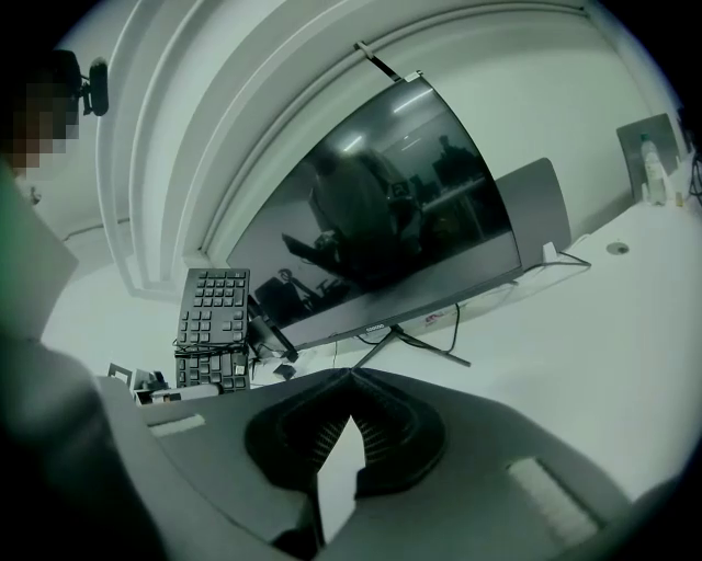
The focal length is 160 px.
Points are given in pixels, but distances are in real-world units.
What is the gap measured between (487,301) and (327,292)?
0.399 metres

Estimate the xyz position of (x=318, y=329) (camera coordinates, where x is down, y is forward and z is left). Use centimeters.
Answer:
(12.5, 43.0, 8.8)

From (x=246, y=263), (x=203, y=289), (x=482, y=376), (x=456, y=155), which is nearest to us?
(x=456, y=155)

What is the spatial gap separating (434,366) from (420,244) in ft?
0.808

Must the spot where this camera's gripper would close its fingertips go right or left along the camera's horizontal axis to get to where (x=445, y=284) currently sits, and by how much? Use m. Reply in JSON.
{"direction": "right", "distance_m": 0.175}

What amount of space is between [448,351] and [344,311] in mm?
241

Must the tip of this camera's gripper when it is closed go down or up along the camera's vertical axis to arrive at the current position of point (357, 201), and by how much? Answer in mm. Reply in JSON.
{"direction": "up", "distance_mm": 189}

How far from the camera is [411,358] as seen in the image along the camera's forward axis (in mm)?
356

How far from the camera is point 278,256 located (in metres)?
0.363

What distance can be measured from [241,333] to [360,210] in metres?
0.293

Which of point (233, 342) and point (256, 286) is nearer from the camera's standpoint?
point (233, 342)

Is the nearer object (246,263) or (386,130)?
(386,130)

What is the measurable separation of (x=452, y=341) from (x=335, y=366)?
0.357m

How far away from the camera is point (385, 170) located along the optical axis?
0.732 feet

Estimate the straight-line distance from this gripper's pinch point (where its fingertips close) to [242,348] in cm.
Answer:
22.6

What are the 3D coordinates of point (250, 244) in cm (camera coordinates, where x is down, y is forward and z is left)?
(-9.6, 37.5, 25.3)

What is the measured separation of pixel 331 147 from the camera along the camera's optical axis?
0.229 metres

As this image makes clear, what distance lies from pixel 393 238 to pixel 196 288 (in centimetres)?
38.9

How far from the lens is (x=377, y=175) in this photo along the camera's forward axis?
0.230m

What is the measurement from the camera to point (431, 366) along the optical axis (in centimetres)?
30.5

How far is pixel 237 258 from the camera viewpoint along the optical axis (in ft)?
1.352

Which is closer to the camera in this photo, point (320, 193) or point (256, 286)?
point (320, 193)

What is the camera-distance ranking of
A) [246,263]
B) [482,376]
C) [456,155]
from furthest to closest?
[246,263], [482,376], [456,155]

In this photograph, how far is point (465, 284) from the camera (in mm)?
260

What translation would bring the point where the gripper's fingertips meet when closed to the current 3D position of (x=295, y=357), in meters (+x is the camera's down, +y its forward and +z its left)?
(0.251, 0.513, 0.218)

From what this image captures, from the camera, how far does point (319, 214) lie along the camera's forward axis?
0.288 meters

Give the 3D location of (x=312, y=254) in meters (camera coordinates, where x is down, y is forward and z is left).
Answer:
(-0.058, 0.332, 0.081)
